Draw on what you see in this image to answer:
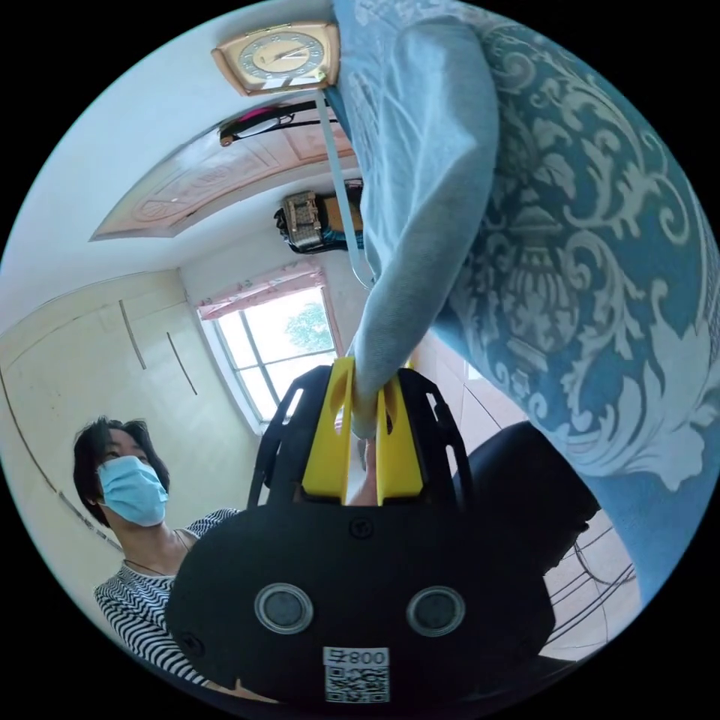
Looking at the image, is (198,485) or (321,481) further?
(198,485)

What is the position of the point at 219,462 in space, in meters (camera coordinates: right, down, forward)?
(-3.224, 2.154, 3.795)

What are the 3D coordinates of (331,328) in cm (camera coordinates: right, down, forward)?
(-64.0, -74.3, 410.0)

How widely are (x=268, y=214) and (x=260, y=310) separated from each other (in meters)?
2.007

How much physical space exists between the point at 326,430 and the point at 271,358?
195.58 inches

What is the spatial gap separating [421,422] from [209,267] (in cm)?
484.8

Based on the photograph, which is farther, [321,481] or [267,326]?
[267,326]

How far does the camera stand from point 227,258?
324.1cm

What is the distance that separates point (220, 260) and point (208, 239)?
25.41 inches

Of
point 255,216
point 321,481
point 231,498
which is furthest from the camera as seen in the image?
point 231,498

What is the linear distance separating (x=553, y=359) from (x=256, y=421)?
635.5 centimetres

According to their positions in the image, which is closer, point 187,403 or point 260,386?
point 187,403

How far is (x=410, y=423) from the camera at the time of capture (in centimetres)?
8.0

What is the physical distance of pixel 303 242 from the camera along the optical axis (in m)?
2.518

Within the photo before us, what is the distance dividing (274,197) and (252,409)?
16.482 feet

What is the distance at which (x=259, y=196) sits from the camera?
6.350 feet

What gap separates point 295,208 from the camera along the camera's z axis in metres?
2.197

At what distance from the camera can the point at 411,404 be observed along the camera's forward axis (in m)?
0.088

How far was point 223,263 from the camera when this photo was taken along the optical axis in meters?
3.278

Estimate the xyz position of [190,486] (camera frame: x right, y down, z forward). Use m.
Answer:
(-3.345, 2.320, 2.845)

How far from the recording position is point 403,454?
0.228 feet

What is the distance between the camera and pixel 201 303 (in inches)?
140.50

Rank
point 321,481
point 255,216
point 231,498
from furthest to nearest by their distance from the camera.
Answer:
point 231,498 → point 255,216 → point 321,481
